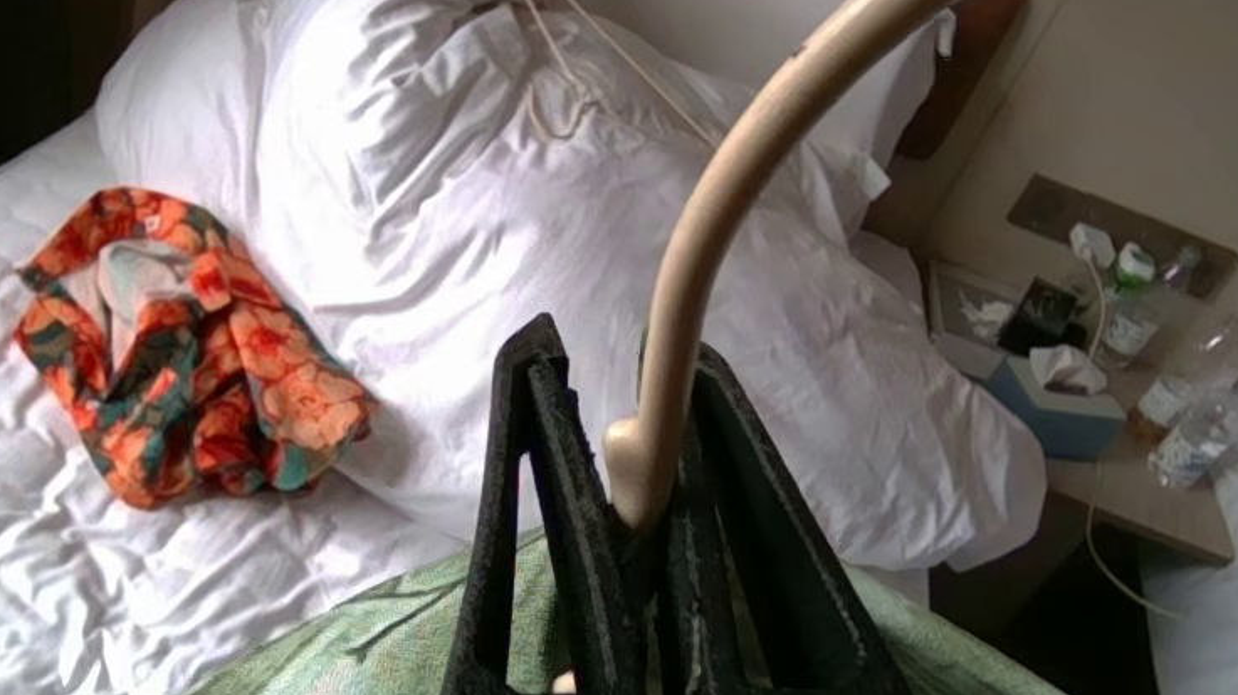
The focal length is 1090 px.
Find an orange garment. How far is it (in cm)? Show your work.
Location: (185, 351)
Edge pixels: (81, 442), (271, 282)
Apparent size = sqrt((271 - 81)^2 + (442 - 282)^2) = 248 px
Physical size ≈ 23.5 cm
Distance from the camera = focal length * physical size / apparent size = 1090 * 23.5 / 248 = 103.3 cm
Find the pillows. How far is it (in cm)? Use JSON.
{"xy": [503, 138], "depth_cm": 104.4}
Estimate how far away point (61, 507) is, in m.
0.97
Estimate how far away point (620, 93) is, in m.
1.14
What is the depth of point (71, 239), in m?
1.16
